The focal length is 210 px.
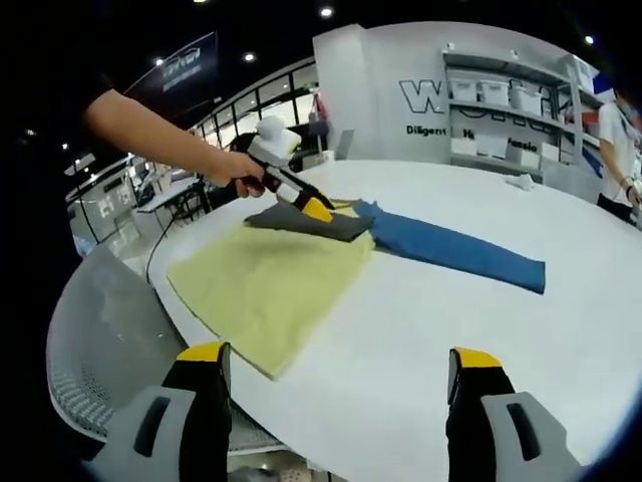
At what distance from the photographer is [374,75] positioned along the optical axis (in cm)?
200.8

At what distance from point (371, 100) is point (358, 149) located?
693 millimetres

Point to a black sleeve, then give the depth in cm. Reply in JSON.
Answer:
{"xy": [305, 222], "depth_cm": 45.3}

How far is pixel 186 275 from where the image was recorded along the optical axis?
1.118 ft

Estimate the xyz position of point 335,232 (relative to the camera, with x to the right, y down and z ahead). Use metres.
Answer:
(0.005, -0.034, 0.395)

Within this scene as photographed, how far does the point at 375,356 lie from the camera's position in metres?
0.181

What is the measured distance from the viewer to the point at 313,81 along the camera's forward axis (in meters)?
2.917

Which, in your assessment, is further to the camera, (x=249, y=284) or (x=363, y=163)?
(x=363, y=163)

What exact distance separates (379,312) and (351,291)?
5.0 centimetres

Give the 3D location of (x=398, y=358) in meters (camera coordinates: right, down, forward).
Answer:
(0.062, 0.101, 0.174)

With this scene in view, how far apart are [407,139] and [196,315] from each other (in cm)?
282.4

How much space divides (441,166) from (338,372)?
104.9 centimetres

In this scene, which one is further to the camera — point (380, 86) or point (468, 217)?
point (380, 86)

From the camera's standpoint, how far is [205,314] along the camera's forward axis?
24.9cm

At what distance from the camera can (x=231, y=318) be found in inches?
9.45

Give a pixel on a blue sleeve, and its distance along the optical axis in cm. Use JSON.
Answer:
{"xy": [451, 246], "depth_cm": 31.2}

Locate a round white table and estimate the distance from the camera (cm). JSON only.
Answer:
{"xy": [420, 330], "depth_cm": 19.6}

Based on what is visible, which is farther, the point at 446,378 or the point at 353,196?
the point at 353,196

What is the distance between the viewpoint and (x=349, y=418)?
0.131 meters

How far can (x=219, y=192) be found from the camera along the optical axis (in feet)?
8.208

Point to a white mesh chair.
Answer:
[90, 350]
